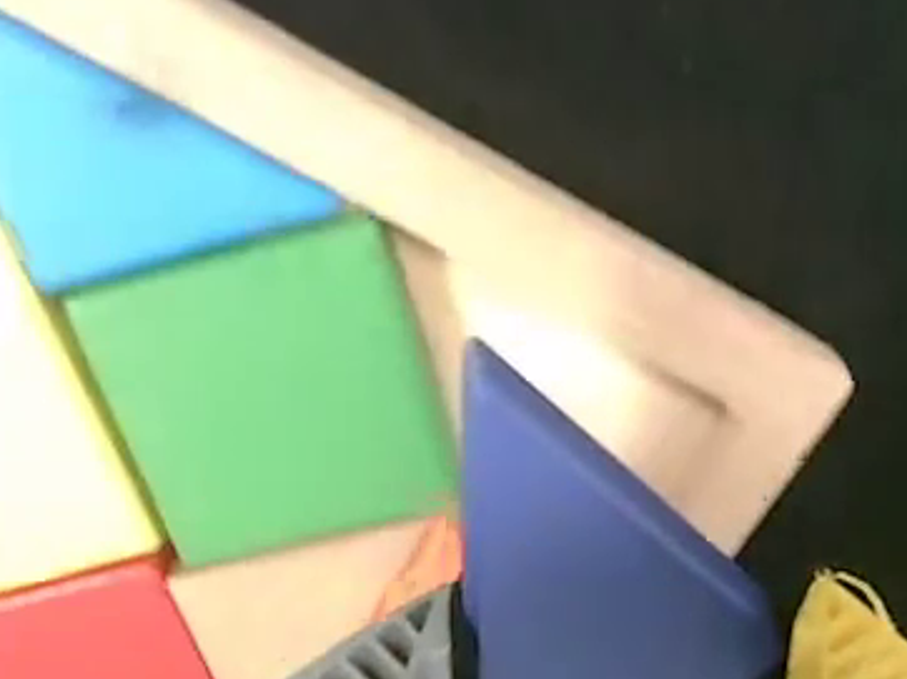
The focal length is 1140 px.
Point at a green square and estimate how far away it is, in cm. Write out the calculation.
Position in the image: (254, 384)
Edge pixels: (123, 441), (425, 351)
Size in pixels = √((425 − 123)² + (441 − 351)²) = 315 px
True size ≈ 3.6 cm
Distance = focal length × true size ÷ size in pixels = 1140 × 3.6 ÷ 315 = 13.0 cm
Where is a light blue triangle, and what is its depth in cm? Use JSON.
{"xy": [78, 139], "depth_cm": 11.6}
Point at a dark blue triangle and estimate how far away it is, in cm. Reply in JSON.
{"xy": [580, 597], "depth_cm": 12.6}
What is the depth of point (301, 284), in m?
0.124
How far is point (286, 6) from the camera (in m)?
0.116
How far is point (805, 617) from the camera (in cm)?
12.5
